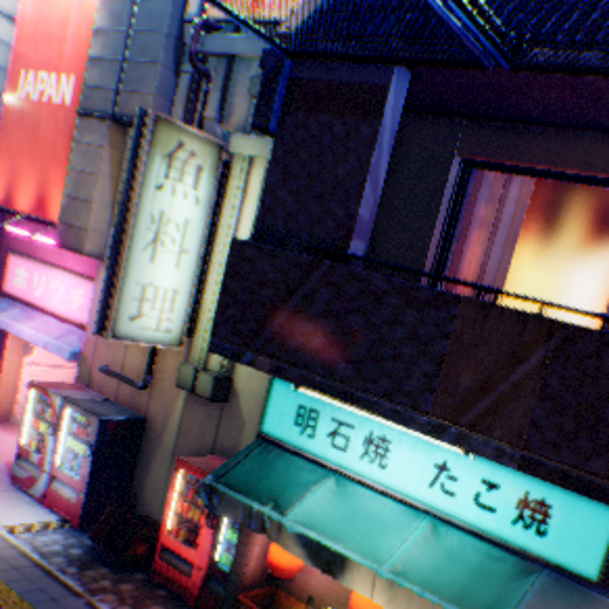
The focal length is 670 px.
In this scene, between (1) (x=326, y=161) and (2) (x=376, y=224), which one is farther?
(2) (x=376, y=224)

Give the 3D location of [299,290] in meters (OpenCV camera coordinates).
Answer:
(0.00, -0.08, 6.75)

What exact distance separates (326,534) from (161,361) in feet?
22.0

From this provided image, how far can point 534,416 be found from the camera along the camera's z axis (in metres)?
4.92

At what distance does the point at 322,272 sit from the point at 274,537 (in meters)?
2.82

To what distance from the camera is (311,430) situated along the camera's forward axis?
25.3 feet

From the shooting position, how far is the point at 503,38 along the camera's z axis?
18.3ft

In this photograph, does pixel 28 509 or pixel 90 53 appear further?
pixel 90 53

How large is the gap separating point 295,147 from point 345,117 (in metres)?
0.64

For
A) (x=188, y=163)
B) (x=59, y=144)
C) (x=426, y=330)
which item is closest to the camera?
(x=426, y=330)

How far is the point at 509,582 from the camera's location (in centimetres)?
562

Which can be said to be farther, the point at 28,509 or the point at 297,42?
the point at 28,509

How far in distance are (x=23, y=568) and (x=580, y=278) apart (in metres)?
8.97

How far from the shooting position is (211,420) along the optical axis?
38.2 ft

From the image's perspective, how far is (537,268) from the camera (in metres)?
6.99

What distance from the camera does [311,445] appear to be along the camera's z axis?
7.67 meters

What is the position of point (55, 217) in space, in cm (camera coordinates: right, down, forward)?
(-472, -149, 1498)

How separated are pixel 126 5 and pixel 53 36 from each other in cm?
267

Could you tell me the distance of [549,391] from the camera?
4.88 metres

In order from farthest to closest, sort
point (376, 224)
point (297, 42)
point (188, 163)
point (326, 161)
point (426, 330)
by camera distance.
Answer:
point (188, 163)
point (376, 224)
point (297, 42)
point (326, 161)
point (426, 330)

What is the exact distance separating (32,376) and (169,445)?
21.7 feet

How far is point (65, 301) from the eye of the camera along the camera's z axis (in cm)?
1567

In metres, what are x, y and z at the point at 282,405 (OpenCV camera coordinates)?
(-0.23, 1.24, 8.05)
